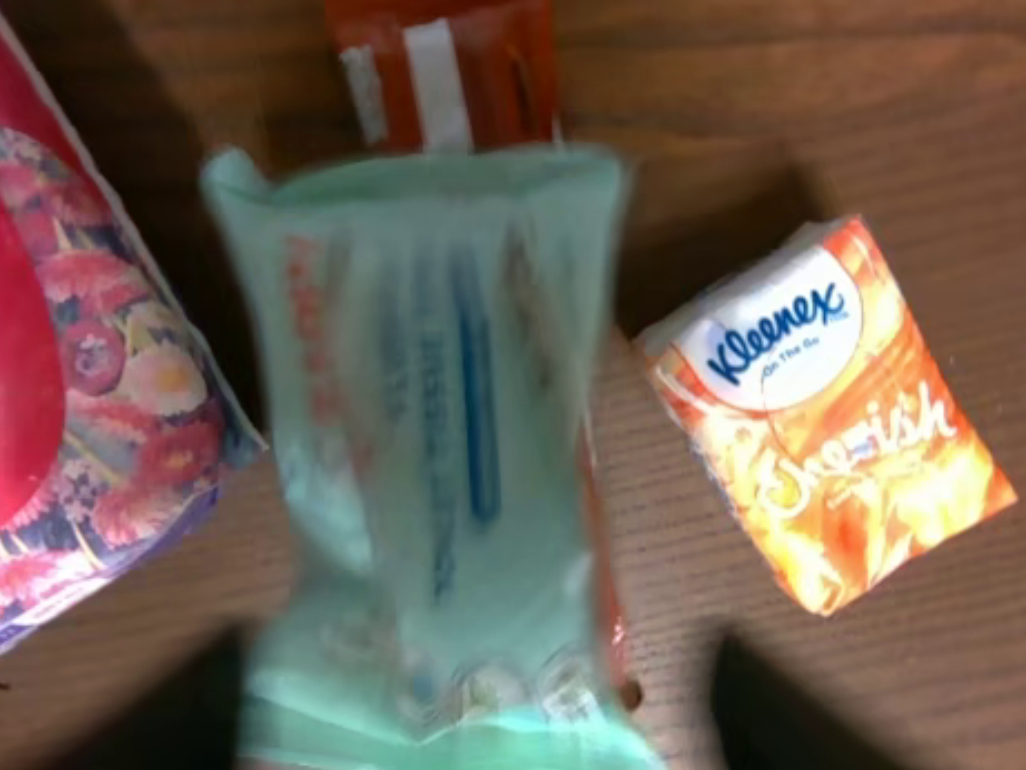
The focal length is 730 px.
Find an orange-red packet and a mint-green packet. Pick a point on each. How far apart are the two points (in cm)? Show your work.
Orange-red packet: at (795, 377), depth ≈ 14.7 cm
Mint-green packet: at (426, 259), depth ≈ 12.7 cm
Offset in the image plane ≈ 7.6 cm
Depth offset = 14.7 - 12.7 = 2.0 cm
Total distance = √(offset in the image plane² + depth offset²) = √(7.6² + 2.0²) = 7.9 cm
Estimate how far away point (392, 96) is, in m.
0.148
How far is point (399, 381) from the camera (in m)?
0.125
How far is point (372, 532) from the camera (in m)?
0.128
